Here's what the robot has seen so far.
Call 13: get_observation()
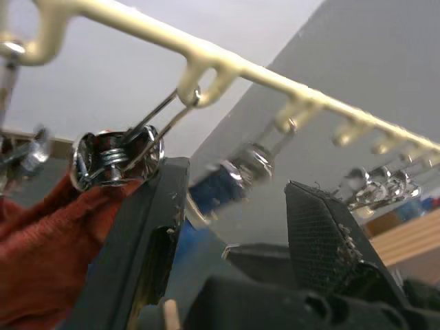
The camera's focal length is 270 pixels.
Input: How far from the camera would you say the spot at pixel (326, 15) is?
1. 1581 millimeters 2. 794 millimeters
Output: 2
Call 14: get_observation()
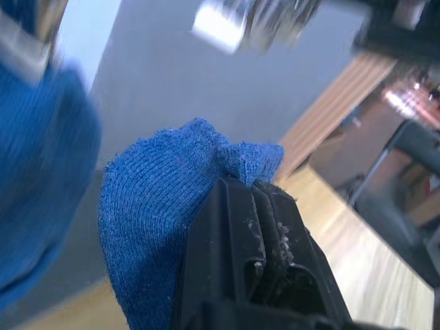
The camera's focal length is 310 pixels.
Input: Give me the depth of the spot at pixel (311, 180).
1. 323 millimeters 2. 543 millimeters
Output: 2
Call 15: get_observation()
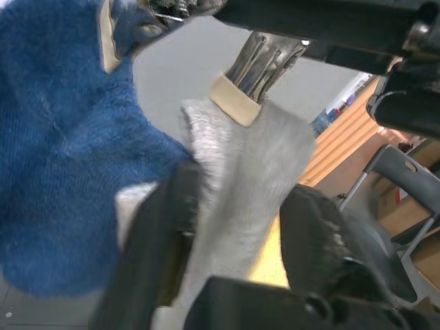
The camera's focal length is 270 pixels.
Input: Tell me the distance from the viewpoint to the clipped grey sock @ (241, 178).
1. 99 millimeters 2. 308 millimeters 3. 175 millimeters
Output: 1
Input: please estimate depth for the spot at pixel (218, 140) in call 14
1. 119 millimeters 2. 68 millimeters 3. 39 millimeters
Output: 1
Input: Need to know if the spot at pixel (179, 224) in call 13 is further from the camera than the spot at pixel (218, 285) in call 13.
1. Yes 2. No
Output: 1
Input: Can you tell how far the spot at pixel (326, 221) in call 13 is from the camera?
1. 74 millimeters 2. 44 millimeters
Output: 1
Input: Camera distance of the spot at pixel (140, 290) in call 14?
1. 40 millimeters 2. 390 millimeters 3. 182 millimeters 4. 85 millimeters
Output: 4
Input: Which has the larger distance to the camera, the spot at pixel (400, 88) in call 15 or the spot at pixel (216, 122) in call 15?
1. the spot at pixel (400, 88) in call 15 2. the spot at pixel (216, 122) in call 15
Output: 2
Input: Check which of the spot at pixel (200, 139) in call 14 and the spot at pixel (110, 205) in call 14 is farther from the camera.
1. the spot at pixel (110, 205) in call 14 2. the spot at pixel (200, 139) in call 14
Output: 2
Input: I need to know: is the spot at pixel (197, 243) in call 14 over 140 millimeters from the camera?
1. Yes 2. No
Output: 2
